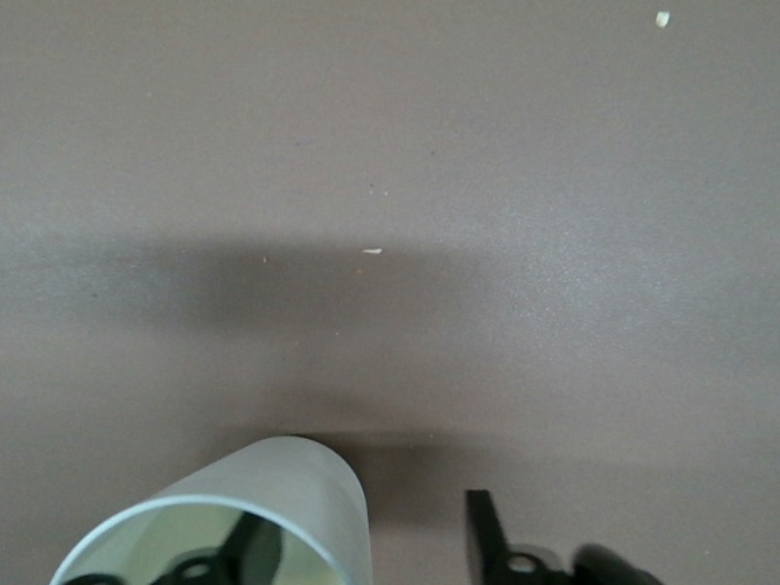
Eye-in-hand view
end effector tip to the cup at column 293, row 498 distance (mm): 43
